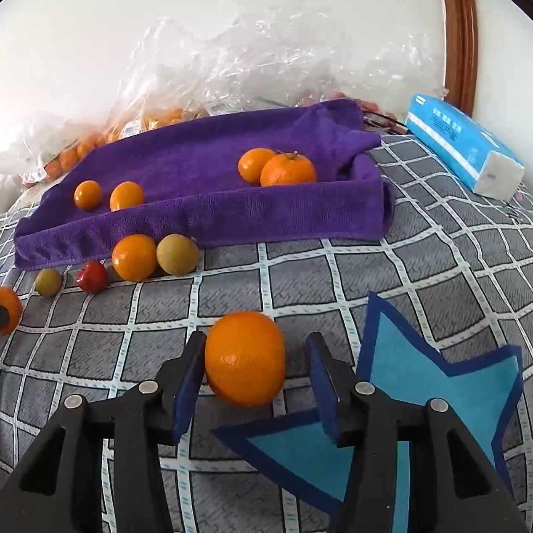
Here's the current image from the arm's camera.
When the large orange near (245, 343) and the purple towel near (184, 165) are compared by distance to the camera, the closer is the large orange.
